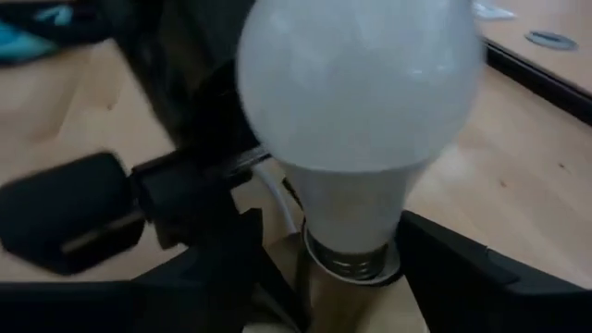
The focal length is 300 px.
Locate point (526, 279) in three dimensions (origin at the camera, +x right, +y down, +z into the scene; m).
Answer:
(0.047, 0.023, 0.062)

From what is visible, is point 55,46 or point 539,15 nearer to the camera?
point 55,46

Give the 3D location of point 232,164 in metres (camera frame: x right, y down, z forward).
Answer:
(-0.033, -0.002, 0.150)

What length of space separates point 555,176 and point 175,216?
300 millimetres

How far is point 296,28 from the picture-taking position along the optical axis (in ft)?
0.188

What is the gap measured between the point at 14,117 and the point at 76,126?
64 millimetres

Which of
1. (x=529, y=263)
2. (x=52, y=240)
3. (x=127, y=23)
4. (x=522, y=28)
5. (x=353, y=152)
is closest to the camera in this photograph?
(x=353, y=152)

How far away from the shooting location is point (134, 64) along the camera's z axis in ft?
0.480

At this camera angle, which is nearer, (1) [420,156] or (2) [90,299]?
(2) [90,299]

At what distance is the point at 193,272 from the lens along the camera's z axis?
2.53 inches

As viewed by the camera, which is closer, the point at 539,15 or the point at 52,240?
the point at 52,240

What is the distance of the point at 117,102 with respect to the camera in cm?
30.6

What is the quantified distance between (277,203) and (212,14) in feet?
0.495

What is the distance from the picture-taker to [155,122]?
284 mm

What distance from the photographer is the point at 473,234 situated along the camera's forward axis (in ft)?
0.676

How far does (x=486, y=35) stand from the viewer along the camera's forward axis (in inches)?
19.23

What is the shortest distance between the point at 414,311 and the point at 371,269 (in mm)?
76

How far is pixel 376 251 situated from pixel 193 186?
0.072 meters

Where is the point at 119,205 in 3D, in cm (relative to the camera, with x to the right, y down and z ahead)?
(-6.4, 1.4, 10.8)

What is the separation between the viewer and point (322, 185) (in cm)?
6.8

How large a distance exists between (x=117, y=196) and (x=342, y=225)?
0.264ft

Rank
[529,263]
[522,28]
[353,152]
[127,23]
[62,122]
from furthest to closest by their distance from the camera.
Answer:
[522,28] > [62,122] > [529,263] > [127,23] > [353,152]

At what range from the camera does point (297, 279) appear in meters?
0.134
